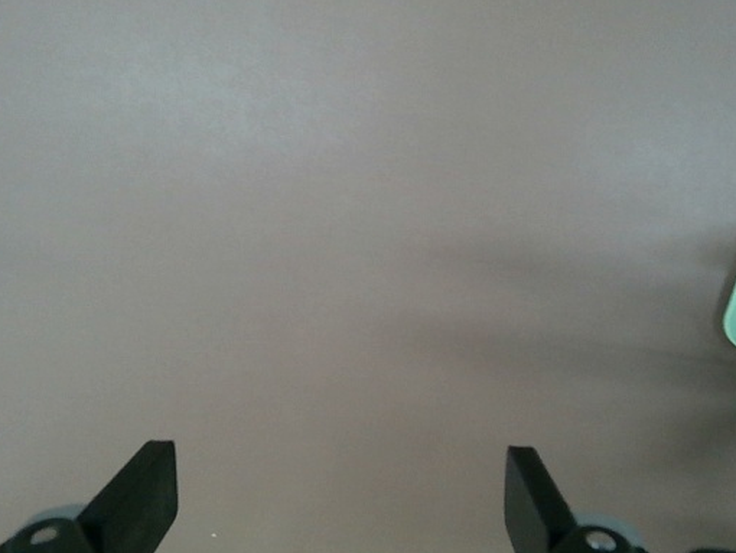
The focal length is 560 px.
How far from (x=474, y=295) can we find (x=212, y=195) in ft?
0.991

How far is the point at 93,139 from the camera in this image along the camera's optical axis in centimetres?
59.1

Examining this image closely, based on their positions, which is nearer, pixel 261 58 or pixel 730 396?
pixel 261 58

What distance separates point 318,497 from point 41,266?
408 mm

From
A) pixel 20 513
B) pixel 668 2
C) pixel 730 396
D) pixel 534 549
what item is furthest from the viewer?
pixel 20 513

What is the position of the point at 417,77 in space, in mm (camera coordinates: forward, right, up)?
(571, 51, 205)

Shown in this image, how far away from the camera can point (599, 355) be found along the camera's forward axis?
622 mm

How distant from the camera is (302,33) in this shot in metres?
0.566

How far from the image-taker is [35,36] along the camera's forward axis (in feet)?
1.880

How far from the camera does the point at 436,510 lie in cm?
66.2

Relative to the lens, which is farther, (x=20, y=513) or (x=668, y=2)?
(x=20, y=513)

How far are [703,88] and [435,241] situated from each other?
1.049 ft

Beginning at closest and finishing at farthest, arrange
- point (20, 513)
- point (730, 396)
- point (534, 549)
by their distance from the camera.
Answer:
point (534, 549) → point (730, 396) → point (20, 513)

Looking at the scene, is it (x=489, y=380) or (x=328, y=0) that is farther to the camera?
(x=489, y=380)

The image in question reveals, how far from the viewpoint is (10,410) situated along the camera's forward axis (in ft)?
2.138

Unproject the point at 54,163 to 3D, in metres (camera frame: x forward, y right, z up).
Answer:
(0.597, -0.336, 0.121)

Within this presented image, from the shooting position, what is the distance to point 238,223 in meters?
0.604

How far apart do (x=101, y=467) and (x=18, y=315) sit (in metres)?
0.200

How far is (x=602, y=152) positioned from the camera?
1.906ft

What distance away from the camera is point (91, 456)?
0.660 metres

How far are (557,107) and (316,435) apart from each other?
0.447 metres

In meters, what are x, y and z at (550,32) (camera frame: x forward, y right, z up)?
(0.560, 0.186, 0.249)

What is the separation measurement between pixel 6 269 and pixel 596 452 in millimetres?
698
